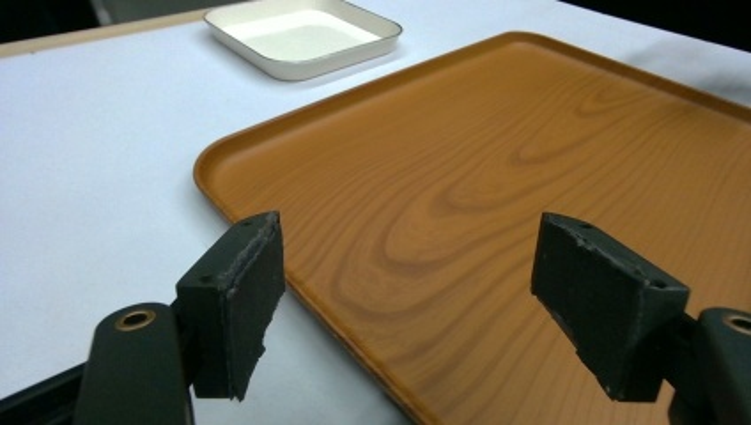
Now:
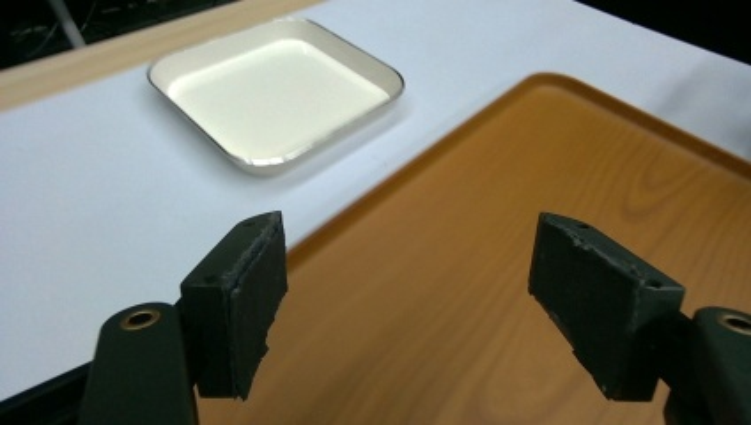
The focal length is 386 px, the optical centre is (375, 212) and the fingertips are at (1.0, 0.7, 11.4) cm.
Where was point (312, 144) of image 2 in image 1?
[327, 57]
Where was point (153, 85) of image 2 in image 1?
[207, 23]
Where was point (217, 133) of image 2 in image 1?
[254, 47]
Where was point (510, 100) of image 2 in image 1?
[488, 46]
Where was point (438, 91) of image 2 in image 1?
[430, 42]
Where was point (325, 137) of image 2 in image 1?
[334, 53]
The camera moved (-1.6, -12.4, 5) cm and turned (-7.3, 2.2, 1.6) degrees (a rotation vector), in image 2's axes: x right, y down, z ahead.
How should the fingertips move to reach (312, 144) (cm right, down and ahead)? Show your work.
Same point in image 1: (327, 57)
Lens distortion: small
Corrected for the turn = (327, 57) rotated by (7.3, -2.2, -1.6) degrees = (303, -3)
Shift in y = -3 - 144 = -147 px
Pixels from centre = -3 - 212 = -215 px
Depth = (focal length * move down - pixels from centre * move ahead) / shift = (386 * (-12.4) - (-215) * 5) / (-147) = (-4786.4 - (-1075)) / (-147) = -3711.4 / (-147) = 25.2 cm
Right of the camera = (x - centre x) * depth / focal length = (312 - 375) * 25.2 / 386 = -4.1 cm
Down from the camera = (y - centre y) * depth / focal length = (144 - 212) * 25.2 / 386 = -4.4 cm
Offset = (right, down, depth) - fingertips = (-4.1, -4.4, 25.2) - (1.0, 0.7, 11.4) = (-5.1, -5.1, 13.8) cm
Between the fingers? no
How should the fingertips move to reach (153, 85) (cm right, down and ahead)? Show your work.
Same point in image 1: (207, 23)
Lens distortion: small
Corrected for the turn = (207, 23) rotated by (7.3, -2.2, -1.6) degrees = (169, -41)
Shift in y = -41 - 85 = -126 px
Pixels from centre = -41 - 212 = -253 px
Depth = (focal length * move down - pixels from centre * move ahead) / shift = (386 * (-12.4) - (-253) * 5) / (-126) = (-4786.4 - (-1265)) / (-126) = -3521.4 / (-126) = 27.9 cm
Right of the camera ≈ -16.2 cm
Down from the camera ≈ -9.3 cm
Offset = (right, down, depth) - fingertips = (-16.2, -9.3, 27.9) - (1.0, 0.7, 11.4) = (-17.2, -10.0, 16.5) cm
Between the fingers? no
